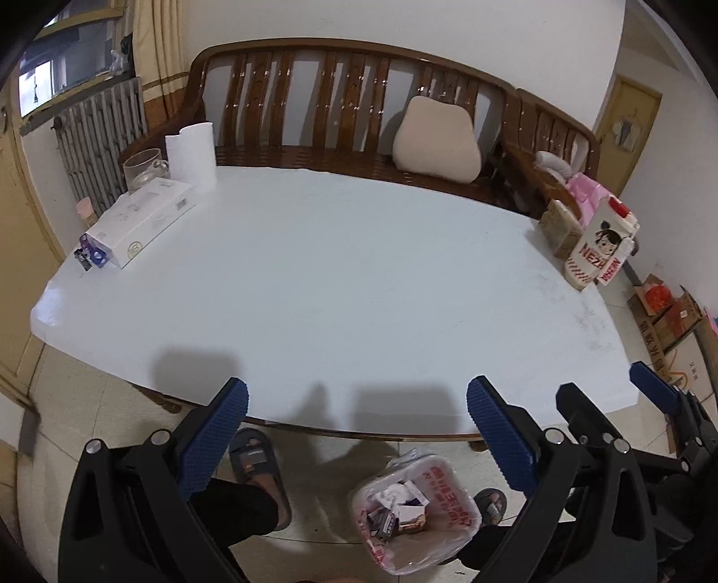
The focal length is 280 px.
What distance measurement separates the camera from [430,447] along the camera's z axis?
69.5 centimetres

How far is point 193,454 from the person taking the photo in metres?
0.06

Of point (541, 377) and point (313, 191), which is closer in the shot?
point (541, 377)

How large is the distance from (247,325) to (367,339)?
0.431ft

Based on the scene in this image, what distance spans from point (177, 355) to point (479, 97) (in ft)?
5.24

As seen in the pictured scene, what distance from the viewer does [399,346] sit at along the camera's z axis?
0.30 metres

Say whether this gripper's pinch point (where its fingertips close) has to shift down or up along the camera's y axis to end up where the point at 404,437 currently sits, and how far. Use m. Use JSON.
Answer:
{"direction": "down", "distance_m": 0.095}

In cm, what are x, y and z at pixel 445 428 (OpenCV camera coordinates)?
(8.9, 12.6, 24.6)

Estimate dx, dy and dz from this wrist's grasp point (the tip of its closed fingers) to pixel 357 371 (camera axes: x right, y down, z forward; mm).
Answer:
(1, 36, 141)

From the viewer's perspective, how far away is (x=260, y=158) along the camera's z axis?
1.08 m

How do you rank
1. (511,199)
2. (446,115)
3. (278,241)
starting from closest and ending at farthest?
(278,241)
(446,115)
(511,199)

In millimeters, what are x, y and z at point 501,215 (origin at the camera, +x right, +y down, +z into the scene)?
(322, -192, 535)

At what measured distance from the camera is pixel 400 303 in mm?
334

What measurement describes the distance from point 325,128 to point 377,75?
37.4 cm

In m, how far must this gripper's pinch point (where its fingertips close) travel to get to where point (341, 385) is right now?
0.14

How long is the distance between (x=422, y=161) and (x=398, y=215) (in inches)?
30.72

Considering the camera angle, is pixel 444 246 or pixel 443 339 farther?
pixel 444 246

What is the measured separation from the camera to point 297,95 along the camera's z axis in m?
1.06

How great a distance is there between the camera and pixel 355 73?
3.162 ft

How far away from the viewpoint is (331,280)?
34.2 cm

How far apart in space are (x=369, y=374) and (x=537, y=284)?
0.34 m

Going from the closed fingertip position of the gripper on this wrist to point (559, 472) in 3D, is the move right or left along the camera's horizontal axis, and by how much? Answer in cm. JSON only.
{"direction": "right", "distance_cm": 5.5}

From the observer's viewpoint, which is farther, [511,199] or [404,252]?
[511,199]

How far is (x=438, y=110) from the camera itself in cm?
100.4

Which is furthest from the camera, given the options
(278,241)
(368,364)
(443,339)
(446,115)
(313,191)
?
(446,115)

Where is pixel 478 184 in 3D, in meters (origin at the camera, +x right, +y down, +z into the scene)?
(0.602, -0.580, 1.181)

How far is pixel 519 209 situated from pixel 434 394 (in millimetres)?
1163
